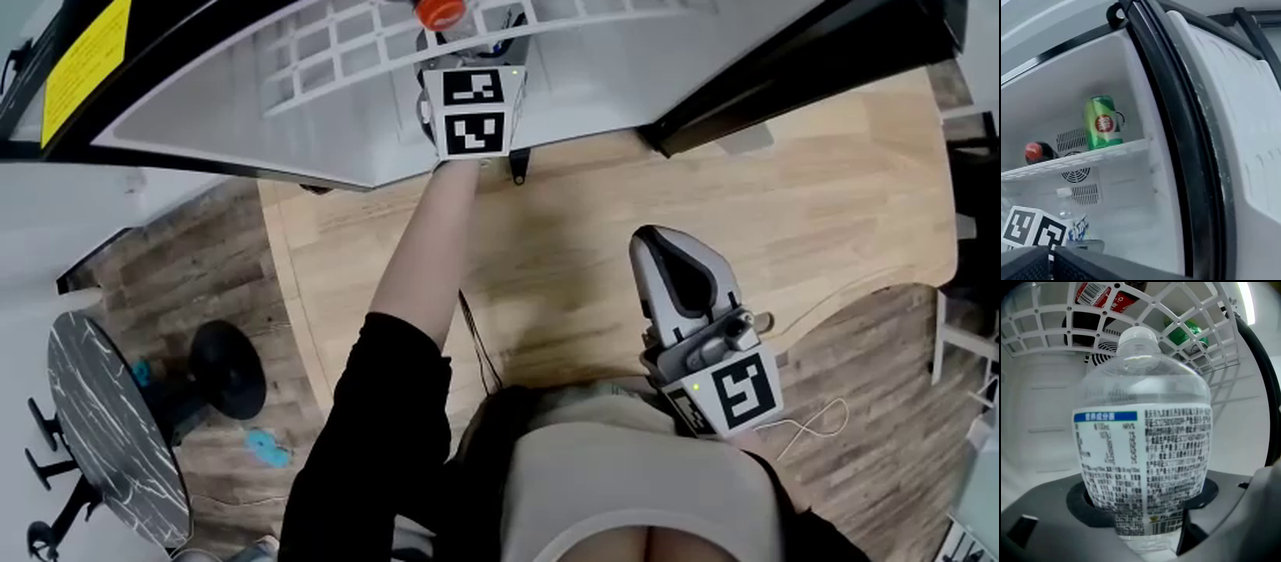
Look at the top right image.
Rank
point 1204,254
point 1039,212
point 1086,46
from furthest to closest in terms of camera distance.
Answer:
point 1086,46 → point 1039,212 → point 1204,254

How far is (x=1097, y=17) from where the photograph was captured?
0.809 metres

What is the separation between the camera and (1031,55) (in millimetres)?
831

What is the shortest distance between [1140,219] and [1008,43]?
3.504 ft

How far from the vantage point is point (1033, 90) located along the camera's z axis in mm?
281

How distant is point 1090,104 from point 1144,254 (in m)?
0.347

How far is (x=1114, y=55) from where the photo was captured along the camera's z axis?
0.910 feet

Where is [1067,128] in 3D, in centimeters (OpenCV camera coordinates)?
(-18.5, -3.2, 43.0)

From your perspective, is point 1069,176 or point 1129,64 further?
point 1069,176

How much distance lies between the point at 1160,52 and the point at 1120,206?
1.054 feet

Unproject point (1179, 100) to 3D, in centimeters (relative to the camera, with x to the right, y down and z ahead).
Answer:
(3.8, -3.8, 18.2)

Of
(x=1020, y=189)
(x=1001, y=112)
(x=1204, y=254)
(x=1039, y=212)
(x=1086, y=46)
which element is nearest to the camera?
(x=1204, y=254)

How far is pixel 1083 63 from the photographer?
0.895ft

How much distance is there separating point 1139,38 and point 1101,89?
0.548ft

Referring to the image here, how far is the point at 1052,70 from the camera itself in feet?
0.845

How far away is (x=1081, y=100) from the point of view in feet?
1.211

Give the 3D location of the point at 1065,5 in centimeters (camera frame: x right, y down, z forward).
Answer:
(-31.2, -72.5, 76.5)

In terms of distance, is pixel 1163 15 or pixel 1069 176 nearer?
pixel 1163 15

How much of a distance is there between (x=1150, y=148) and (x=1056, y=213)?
30.1 cm

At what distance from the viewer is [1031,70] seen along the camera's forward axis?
24.1 centimetres

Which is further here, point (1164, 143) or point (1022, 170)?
point (1022, 170)

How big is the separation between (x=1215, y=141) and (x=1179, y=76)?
68 millimetres

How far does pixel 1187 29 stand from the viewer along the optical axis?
21.1 cm
